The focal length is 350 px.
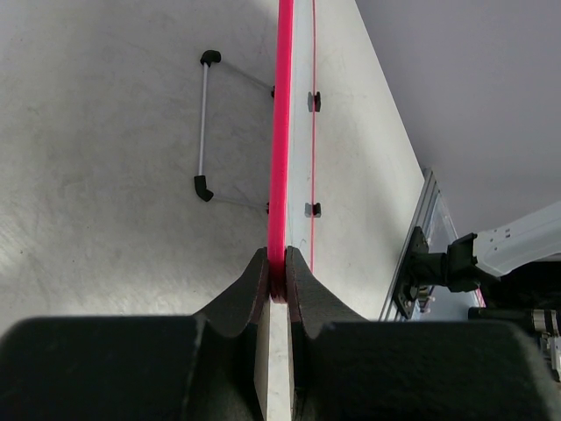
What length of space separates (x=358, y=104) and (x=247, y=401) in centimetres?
59.6

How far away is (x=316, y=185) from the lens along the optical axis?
18.43 inches

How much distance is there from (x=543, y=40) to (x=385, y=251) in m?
0.467

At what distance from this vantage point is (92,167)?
0.252 metres

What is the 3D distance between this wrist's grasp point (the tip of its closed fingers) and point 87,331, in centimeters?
11.8

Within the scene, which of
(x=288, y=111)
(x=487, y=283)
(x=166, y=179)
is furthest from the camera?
(x=487, y=283)

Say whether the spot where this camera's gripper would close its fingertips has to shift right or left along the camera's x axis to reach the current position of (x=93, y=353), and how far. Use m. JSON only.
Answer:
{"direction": "left", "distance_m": 0.016}

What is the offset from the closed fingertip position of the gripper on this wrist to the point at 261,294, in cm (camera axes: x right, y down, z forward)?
(-0.4, 0.4, -5.4)

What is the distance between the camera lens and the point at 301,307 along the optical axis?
0.084 m

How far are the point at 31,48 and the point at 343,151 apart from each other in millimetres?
406

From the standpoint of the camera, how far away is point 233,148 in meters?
0.360

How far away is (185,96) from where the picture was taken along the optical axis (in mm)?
322

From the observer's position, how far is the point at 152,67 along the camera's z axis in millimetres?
298

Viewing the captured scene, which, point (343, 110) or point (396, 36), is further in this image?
point (396, 36)

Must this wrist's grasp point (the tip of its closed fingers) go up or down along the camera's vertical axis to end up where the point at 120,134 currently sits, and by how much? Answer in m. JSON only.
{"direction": "up", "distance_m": 0.081}

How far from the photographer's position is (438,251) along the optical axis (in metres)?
0.821

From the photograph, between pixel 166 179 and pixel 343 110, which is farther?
pixel 343 110

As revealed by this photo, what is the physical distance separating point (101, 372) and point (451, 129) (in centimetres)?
86.0

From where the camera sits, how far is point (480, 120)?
72.9cm

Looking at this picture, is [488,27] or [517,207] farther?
[517,207]

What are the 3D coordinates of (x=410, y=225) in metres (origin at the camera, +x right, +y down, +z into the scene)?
(0.269, 0.021, 0.720)

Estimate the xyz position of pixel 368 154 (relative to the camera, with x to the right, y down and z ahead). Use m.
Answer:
(0.152, -0.108, 0.607)

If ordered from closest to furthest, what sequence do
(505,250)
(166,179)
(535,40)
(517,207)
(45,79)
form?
(45,79), (166,179), (505,250), (535,40), (517,207)

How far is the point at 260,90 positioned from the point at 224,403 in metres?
0.393

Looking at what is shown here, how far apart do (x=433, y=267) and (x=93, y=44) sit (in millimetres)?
605

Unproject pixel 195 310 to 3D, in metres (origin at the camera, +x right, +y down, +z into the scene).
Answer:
(-0.077, 0.083, 0.304)

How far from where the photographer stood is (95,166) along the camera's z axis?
253 millimetres
